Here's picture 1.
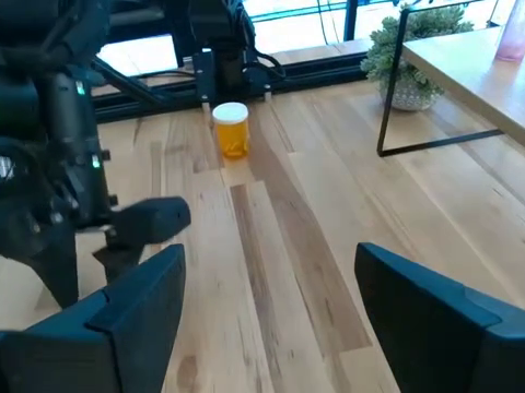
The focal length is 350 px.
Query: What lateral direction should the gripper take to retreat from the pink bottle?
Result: left
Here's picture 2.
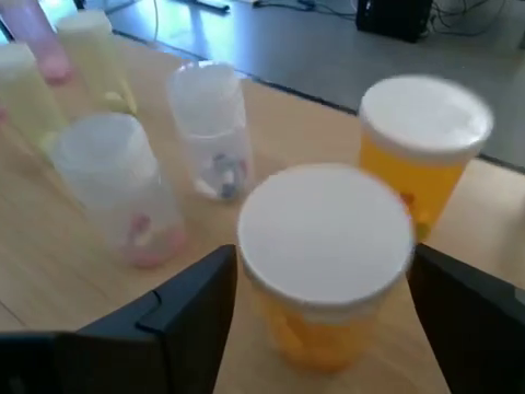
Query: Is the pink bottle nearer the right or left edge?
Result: left
